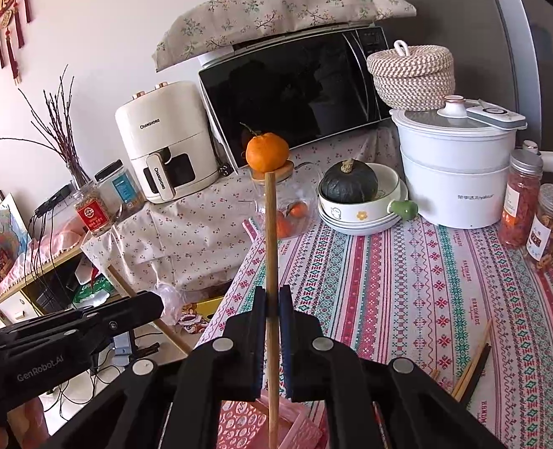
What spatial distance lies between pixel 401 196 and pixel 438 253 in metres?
0.118

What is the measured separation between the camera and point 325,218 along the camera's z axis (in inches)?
17.79

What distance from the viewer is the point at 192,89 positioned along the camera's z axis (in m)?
0.558

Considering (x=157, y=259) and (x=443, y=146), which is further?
(x=157, y=259)

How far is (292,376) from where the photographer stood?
0.067 meters

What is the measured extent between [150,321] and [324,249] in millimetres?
339

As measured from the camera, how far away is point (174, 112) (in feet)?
1.752

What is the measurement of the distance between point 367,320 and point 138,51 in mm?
957

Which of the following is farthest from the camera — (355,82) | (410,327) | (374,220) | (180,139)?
(180,139)

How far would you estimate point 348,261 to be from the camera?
15.42 inches

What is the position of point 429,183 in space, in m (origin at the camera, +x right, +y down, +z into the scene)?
(0.236, -0.065, 0.343)

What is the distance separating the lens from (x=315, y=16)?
0.402m

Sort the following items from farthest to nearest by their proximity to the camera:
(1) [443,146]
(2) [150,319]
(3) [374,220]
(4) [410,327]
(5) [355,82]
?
1. (5) [355,82]
2. (3) [374,220]
3. (1) [443,146]
4. (4) [410,327]
5. (2) [150,319]

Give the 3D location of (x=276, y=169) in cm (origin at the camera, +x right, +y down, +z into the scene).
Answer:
(0.0, -10.0, 46.0)

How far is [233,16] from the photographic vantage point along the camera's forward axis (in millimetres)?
381

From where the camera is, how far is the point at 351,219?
0.402m

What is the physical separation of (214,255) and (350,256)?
1.309 feet

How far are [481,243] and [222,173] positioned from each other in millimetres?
606

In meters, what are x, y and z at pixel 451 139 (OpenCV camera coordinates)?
(0.231, -0.114, 0.269)

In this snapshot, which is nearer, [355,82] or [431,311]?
[431,311]

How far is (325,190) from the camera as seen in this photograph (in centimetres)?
43.3

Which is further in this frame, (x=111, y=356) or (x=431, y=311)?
(x=111, y=356)

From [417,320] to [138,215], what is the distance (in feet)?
2.176
